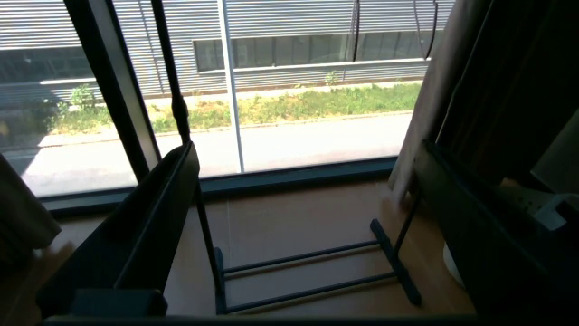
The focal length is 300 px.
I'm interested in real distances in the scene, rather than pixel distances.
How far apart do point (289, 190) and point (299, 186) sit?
0.198 feet

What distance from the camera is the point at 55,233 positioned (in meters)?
1.089

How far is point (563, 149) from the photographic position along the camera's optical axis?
4.127ft

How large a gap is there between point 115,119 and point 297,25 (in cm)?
68.8

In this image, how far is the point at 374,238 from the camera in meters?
1.332

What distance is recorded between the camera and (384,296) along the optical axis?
1.145m

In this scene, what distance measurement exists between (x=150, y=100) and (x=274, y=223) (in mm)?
749

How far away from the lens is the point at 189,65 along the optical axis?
108.4cm

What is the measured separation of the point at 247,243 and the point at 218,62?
0.764 meters

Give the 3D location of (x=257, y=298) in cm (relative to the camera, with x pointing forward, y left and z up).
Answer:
(113.9, 11.5, -52.7)

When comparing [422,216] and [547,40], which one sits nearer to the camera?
[547,40]

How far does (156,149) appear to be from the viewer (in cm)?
121.8

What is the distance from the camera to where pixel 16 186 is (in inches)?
36.88

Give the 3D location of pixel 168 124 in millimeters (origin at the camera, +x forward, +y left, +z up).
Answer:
(1194, 477, 150)

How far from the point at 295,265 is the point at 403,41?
1.022 metres

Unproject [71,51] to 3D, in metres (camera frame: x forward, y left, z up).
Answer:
(0.928, 0.678, 0.348)

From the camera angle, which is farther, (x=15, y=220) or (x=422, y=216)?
(x=422, y=216)

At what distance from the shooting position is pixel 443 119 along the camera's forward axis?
3.453 ft

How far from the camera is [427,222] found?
1403mm

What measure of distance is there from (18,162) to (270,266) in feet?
3.490
